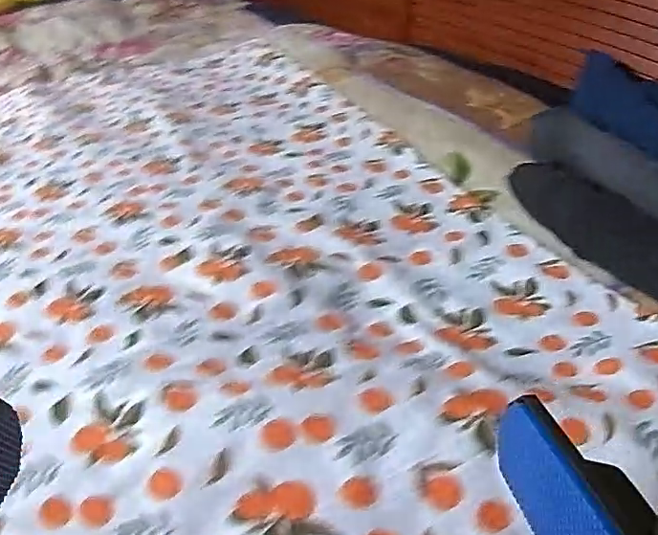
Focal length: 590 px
Prompt: What's the camera depth reading for point (318, 10)?
Response: 1.520 meters

Prompt: The orange-print sheet at (168, 264) vs point (56, 392): is the first one farther from the camera? Return a boolean.
Response: true

Prompt: Give the depth of point (427, 515) relative to the camera.
Response: 0.301 meters

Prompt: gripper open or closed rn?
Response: Open, jaws wide apart.

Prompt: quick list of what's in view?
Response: A white sheet printed with oranges and leaves, other patterned bedding, dark blue, grey and black fabric items, a reddish-brown slatted panel, and parts of the gripper.

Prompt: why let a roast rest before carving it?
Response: Resting lets the juices settle so less runs out when you cut it.

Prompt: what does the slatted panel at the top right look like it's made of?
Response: It looks like reddish-brown wood.

Prompt: point (94, 294) further than 0.3 meters from cam
Return a boolean.
Response: true

